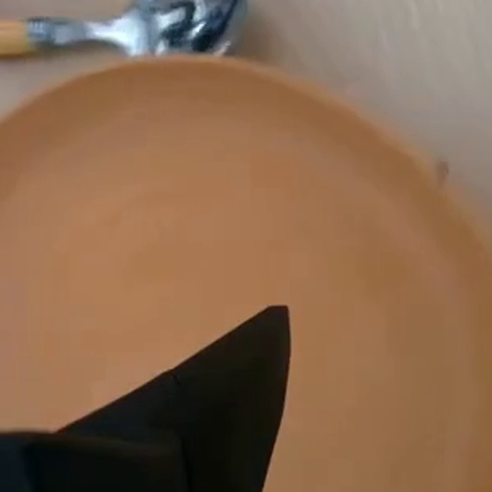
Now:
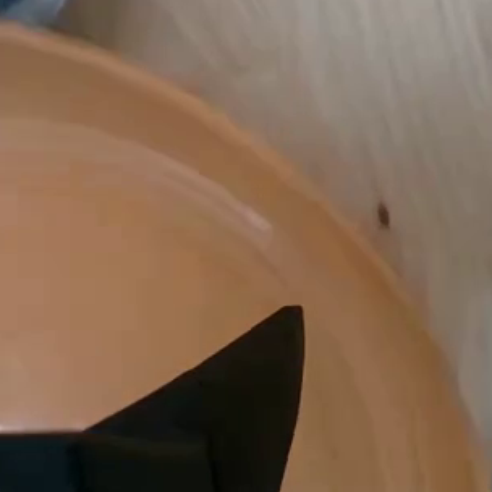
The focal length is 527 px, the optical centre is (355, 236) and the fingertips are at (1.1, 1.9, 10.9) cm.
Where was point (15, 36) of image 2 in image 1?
[213, 62]
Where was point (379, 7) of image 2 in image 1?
[430, 33]
